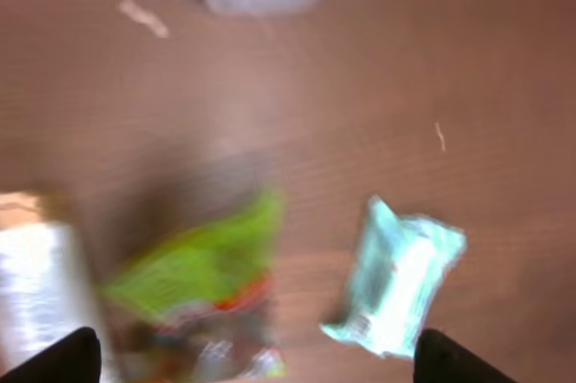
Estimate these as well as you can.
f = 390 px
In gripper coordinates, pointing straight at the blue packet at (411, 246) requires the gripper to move down.
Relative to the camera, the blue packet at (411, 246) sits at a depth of 30.5 cm.
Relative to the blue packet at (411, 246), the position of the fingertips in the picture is lower.
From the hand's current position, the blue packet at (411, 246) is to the right.
